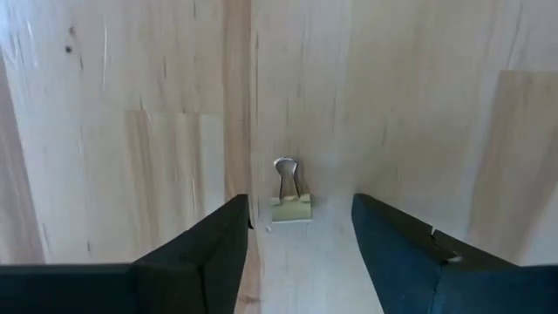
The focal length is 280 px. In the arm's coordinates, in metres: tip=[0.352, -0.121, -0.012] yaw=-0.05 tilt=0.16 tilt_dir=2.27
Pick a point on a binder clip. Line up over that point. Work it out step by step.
Binder clip: pixel (291, 206)
Where the gripper would land: (307, 204)
Error right in the image ≈ -0.006 m
Error up in the image ≈ -0.001 m
Image right, in the arm's axes = (cos(yaw), sin(yaw)) = (cos(-0.05), sin(-0.05)) = (0.999, -0.050)
Image up, in the arm's axes = (-sin(yaw), cos(yaw)) = (0.050, 0.999)
Move = error right · image right + error up · image up = -0.006 · (0.999, -0.050) + (-0.001) · (0.050, 0.999) = (-0.006, -0.001) m
Target = tip + move = (0.352, -0.121) + (-0.006, -0.001) = (0.346, -0.122) m
Length of the move = √((-0.006)² + (-0.001)²) = 0.006 m
Already lined up (within 0.02 m)? 0.006 < 0.02, so yes
